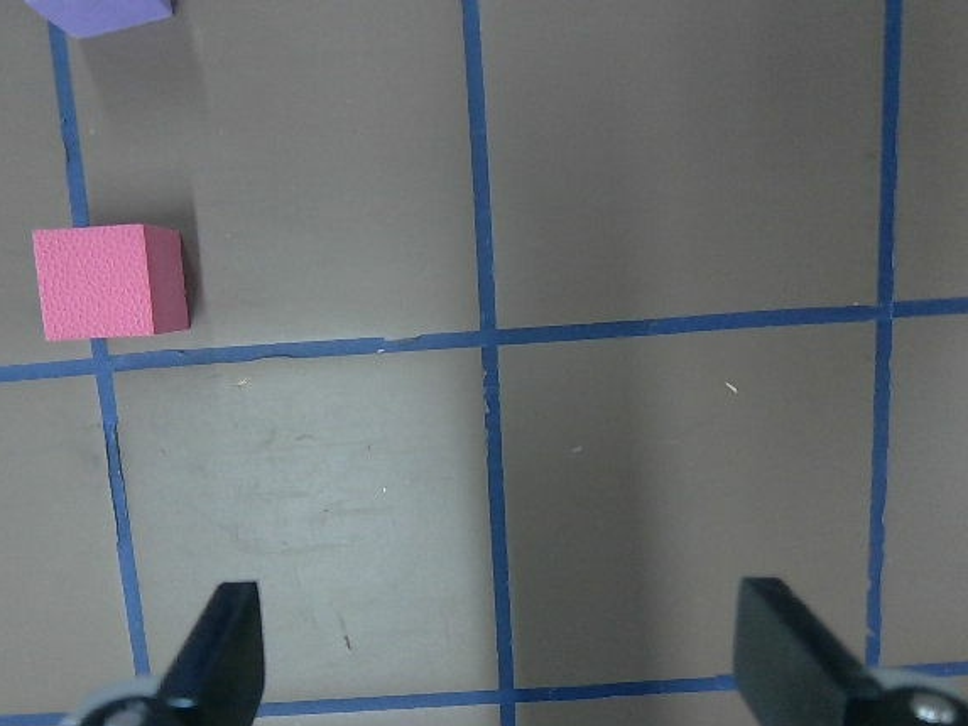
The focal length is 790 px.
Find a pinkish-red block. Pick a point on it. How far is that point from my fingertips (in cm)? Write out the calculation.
Where the fingertips would meet: pixel (498, 594), depth ~ 15.9 cm
Pinkish-red block: pixel (107, 282), depth ~ 42.0 cm
Ahead = object depth - fingertip depth = 42.0 - 15.9 = 26.1 cm
Right of the fingertips ~ -18.9 cm
Down from the fingertips ~ -10.2 cm
Straight-line distance = sqrt(ahead**2 + right**2 + down**2) = sqrt(26.1**2 + (-18.9)**2 + (-10.2)**2) = 33.8 cm
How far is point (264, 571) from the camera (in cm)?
51.0
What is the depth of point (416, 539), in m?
0.505
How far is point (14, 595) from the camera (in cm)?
51.4
